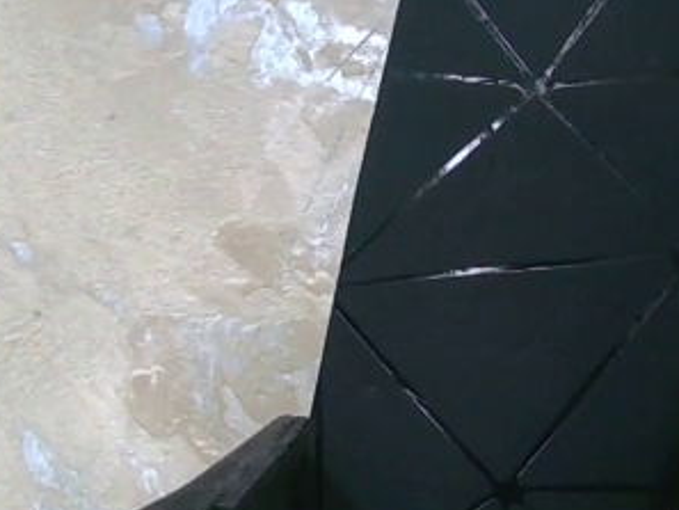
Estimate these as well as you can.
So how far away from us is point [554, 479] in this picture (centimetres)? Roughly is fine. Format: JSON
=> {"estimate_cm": 12}
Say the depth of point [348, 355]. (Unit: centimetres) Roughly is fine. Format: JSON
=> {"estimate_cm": 13}
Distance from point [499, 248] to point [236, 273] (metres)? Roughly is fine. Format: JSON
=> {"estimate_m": 0.07}
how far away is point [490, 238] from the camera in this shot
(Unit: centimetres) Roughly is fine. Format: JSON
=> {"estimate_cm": 13}
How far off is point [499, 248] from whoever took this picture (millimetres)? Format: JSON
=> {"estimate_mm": 128}
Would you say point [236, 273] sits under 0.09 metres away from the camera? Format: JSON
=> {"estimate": false}
